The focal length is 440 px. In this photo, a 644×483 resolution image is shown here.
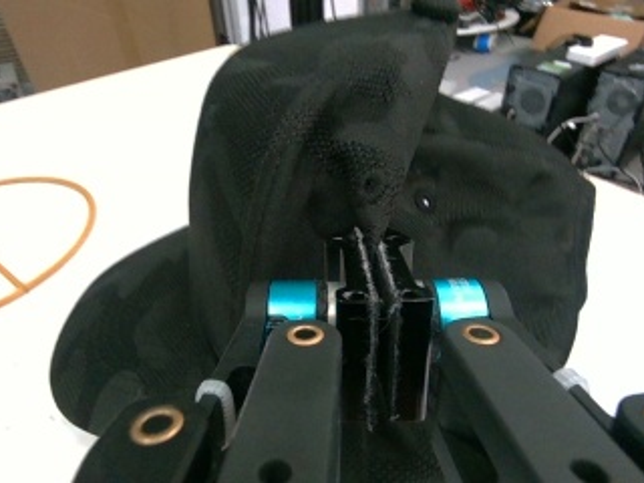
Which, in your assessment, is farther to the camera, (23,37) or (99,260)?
(23,37)

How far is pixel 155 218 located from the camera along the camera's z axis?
0.977ft

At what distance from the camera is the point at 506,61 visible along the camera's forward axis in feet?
8.202

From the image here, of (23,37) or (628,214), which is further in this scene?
(23,37)

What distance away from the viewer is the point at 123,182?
33.7 centimetres

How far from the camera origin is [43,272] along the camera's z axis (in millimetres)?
259

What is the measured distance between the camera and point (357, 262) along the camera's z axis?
97mm

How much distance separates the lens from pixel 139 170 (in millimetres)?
351

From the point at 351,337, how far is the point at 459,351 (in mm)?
23

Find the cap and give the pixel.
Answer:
(327, 151)

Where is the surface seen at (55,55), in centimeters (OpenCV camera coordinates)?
(-101.2, -70.8, 164.4)

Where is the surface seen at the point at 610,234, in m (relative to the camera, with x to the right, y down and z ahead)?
(0.180, -0.004, 0.271)

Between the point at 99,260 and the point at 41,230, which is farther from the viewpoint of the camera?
the point at 41,230

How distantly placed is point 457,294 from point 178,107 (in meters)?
0.429

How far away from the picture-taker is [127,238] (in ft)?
0.927

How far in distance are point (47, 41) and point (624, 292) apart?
77.70 inches

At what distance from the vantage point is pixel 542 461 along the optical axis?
0.157 feet

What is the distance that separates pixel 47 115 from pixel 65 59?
1.523 m
